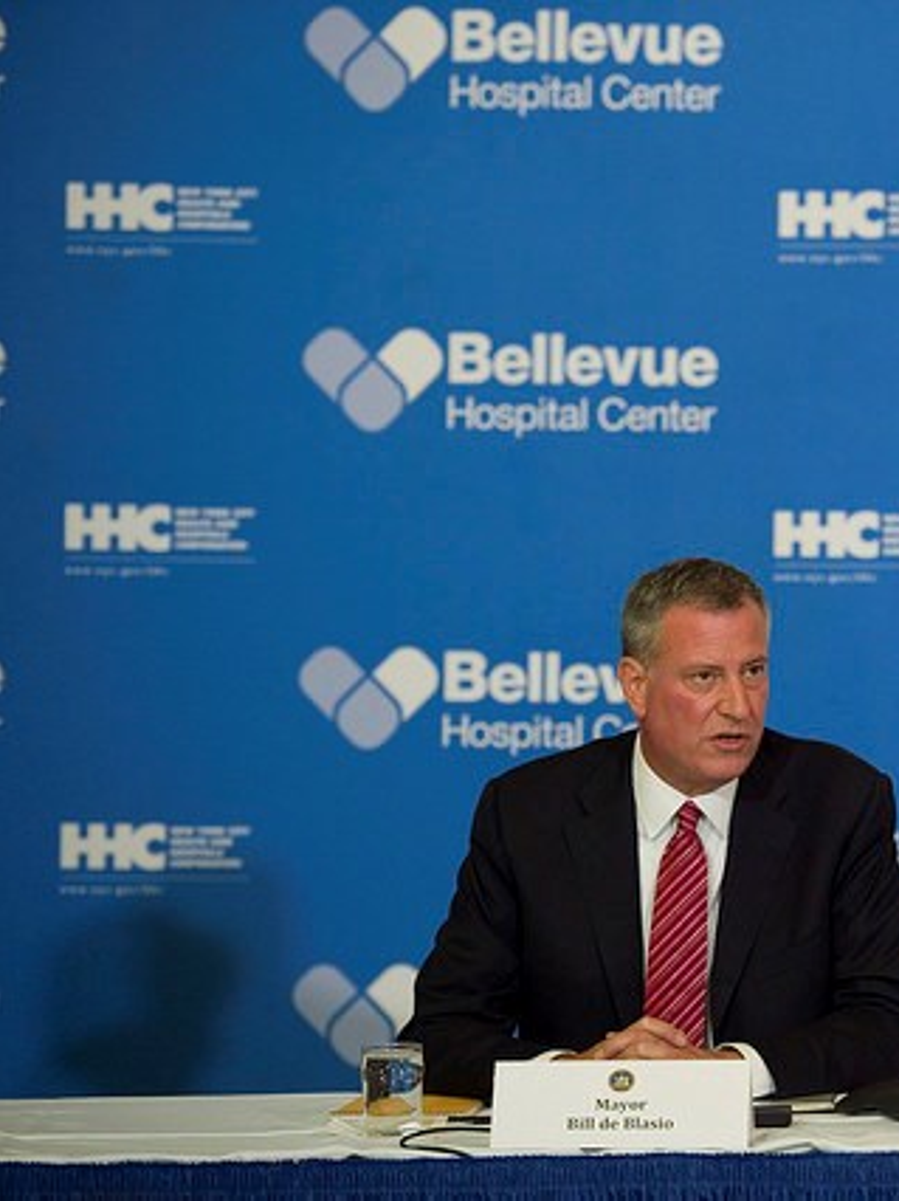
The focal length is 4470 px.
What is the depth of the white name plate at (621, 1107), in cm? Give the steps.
Opposite edges: (491, 1106), (753, 1106)
True size ≈ 31.0 cm
Size in the image = 753 - 491 = 262 px
Distance from the camera = focal length * true size / size in the image = 4470 * 31.0 / 262 = 528.9 cm
